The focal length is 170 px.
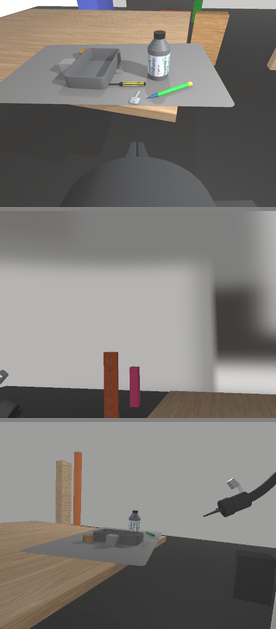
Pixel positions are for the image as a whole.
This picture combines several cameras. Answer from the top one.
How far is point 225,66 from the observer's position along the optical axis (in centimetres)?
190.4

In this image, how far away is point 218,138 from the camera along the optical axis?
115.7 cm

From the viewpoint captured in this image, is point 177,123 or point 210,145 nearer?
point 210,145

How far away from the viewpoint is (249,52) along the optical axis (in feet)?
7.052

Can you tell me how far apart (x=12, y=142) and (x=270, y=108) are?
2015 millimetres

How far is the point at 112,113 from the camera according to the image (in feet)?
4.557

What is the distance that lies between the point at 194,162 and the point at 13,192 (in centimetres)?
106.6

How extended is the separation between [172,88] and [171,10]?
1.509 meters

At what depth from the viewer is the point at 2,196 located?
918mm

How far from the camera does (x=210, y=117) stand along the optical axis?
1.308 meters

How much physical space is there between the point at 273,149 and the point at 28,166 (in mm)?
1579

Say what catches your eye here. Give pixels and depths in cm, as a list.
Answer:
- marker (171, 89): 42.8 cm
- bottle (158, 57): 43.2 cm
- screwdriver (130, 84): 45.8 cm
- key (135, 99): 41.5 cm
- tray (93, 67): 55.0 cm
- cube (66, 64): 50.3 cm

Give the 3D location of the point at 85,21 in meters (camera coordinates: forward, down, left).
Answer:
(1.010, -0.502, 0.321)

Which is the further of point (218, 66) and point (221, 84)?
point (218, 66)

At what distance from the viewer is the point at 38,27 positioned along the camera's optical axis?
0.943 metres

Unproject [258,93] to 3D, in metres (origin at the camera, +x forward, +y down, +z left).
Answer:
(1.513, -0.093, -1.102)

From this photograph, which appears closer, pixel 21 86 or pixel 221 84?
pixel 221 84

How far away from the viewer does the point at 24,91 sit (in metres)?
0.465
